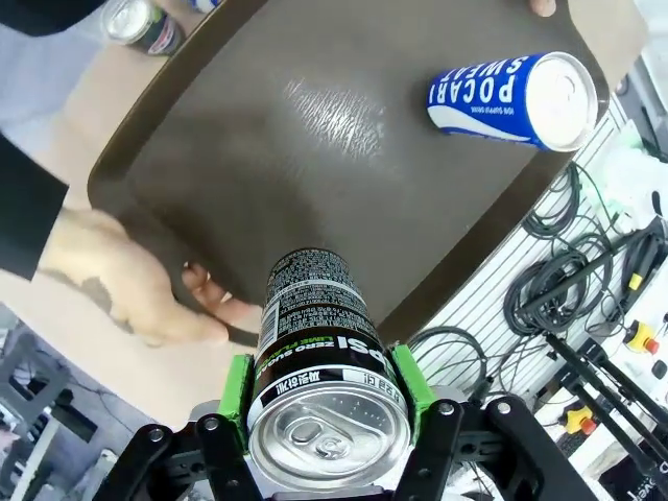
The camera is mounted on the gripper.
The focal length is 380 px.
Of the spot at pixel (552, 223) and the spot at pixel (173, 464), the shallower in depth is the spot at pixel (173, 464).
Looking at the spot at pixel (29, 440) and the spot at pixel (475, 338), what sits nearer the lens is the spot at pixel (475, 338).
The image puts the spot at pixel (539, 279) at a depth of 29 in.
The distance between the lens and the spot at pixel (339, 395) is 4 in.
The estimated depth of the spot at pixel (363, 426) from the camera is 4 in.
